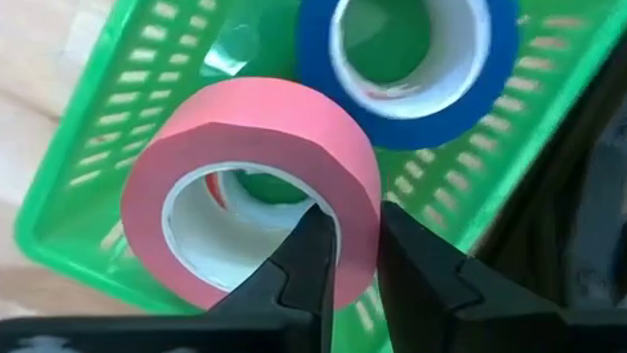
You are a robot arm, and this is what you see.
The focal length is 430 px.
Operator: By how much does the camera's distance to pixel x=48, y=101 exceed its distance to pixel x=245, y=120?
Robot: 76 millimetres behind.
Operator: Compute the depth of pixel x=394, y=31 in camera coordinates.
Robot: It's roughly 154 millimetres from the lens.
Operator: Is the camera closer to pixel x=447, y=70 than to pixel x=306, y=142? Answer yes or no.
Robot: No
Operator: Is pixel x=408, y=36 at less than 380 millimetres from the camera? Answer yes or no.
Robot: Yes
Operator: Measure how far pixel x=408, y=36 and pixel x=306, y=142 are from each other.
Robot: Roughly 86 millimetres in a straight line.
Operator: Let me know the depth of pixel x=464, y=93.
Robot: It's about 114 millimetres away.
